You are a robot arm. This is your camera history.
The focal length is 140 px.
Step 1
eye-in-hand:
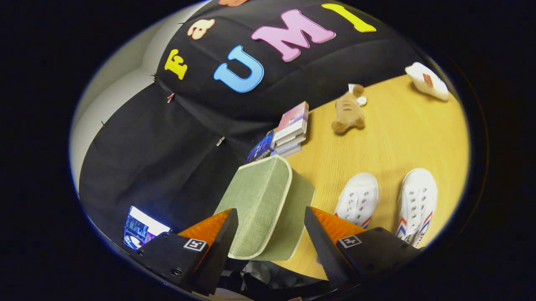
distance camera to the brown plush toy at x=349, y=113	40.7 centimeters.
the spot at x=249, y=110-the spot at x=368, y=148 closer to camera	The spot at x=368, y=148.
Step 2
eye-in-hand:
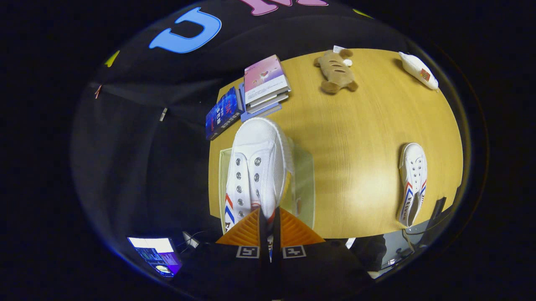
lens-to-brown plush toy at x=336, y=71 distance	31.8 centimeters.
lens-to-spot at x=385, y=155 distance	27.2 centimeters.
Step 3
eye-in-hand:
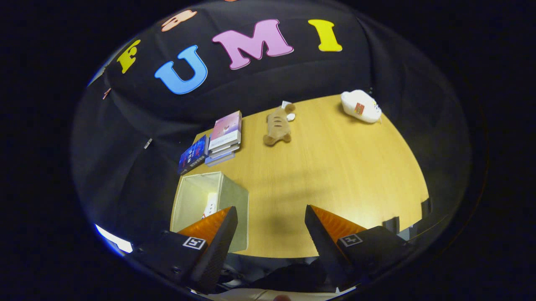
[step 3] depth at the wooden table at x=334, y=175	32.1 centimeters.
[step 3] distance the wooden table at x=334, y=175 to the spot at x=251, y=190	24.1 centimeters.
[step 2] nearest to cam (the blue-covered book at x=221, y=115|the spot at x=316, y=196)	The spot at x=316, y=196.
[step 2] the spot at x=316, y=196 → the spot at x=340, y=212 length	9.0 centimeters.
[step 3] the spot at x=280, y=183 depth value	37.2 centimeters.
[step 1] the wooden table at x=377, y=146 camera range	29.8 centimeters.
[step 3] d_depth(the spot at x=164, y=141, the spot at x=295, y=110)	13.8 centimeters.
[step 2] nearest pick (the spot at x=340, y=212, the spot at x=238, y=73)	The spot at x=340, y=212.
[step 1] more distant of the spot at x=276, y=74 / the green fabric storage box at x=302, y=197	The spot at x=276, y=74.
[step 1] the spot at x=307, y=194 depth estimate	34.9 centimeters.
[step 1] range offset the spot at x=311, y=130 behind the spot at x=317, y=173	21.1 centimeters.
